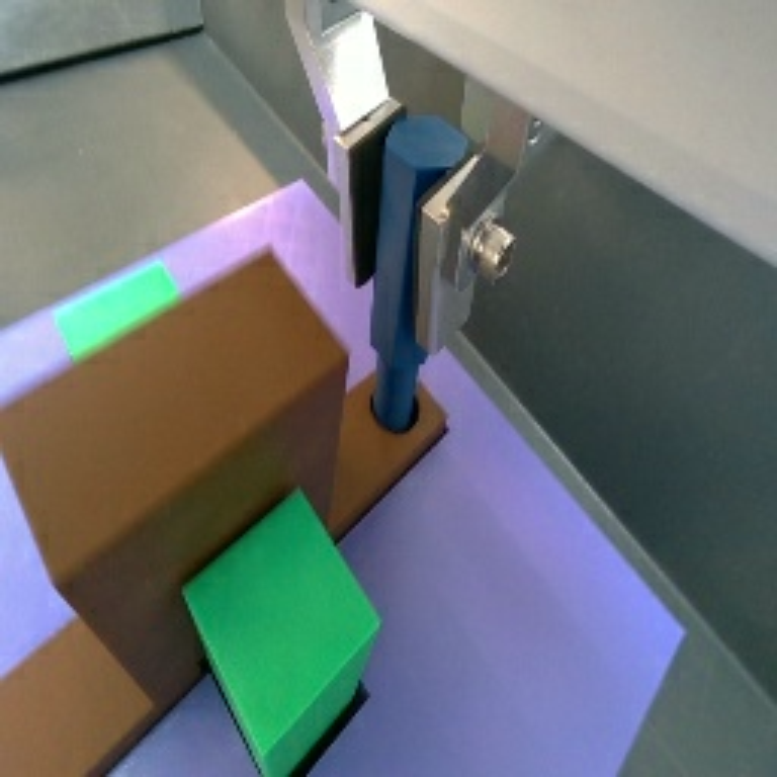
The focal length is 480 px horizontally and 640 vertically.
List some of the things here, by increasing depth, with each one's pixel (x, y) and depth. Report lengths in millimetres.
- brown block: [132, 468]; 81 mm
- green block: [286, 632]; 97 mm
- brown block: [71, 708]; 122 mm
- green block: [89, 323]; 124 mm
- purple board: [517, 638]; 159 mm
- brown block: [371, 459]; 172 mm

